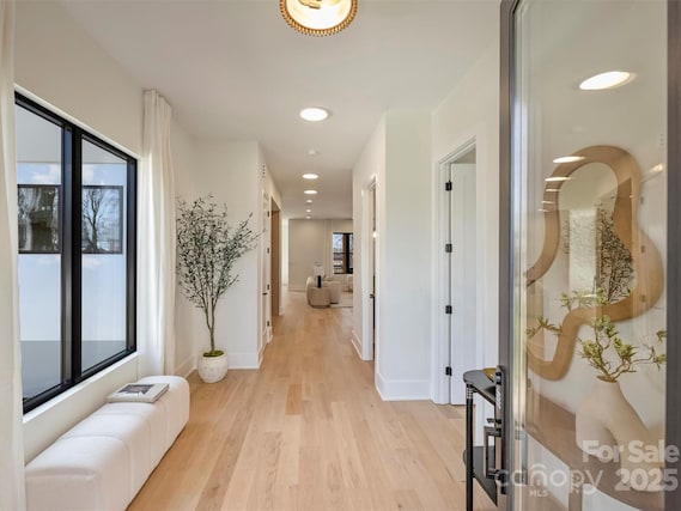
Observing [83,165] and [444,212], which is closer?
[83,165]

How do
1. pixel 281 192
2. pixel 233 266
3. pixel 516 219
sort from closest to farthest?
1. pixel 516 219
2. pixel 233 266
3. pixel 281 192

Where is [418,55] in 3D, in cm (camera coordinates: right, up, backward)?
(50, 131, -222)

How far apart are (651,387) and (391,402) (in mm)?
2615

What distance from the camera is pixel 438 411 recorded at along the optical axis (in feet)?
9.80

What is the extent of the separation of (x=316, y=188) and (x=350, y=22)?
5.20 metres

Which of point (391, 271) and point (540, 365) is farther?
point (391, 271)

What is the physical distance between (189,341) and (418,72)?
135 inches

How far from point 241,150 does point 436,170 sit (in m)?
2.25

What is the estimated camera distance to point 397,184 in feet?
10.5

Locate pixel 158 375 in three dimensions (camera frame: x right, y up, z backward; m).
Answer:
(-1.51, -0.99, -2.70)

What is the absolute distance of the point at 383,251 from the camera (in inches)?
127

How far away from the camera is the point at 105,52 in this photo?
6.91 feet

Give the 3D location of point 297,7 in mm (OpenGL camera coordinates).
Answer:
(-208, 1175, -1578)

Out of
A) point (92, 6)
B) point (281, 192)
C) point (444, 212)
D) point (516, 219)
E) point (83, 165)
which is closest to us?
point (516, 219)

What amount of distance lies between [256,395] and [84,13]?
311 centimetres

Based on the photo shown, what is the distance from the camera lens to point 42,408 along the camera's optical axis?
1648 millimetres

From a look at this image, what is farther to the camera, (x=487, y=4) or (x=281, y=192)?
(x=281, y=192)

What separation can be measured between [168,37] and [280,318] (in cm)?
580

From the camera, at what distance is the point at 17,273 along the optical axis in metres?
1.33

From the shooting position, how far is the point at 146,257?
2694 millimetres

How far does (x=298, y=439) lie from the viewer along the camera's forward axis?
2.44m

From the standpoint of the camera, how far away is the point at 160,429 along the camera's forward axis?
206 centimetres
